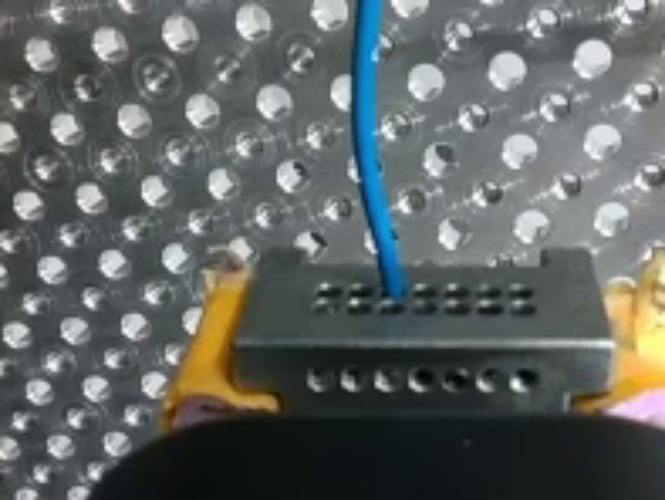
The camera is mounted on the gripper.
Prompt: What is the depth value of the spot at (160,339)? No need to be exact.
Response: 12 inches

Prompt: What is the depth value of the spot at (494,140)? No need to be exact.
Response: 10 inches

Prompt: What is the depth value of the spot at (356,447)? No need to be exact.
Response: 3 inches

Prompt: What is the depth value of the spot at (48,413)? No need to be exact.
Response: 13 inches

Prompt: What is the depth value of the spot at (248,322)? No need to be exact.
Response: 5 inches

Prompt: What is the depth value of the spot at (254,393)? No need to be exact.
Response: 5 inches

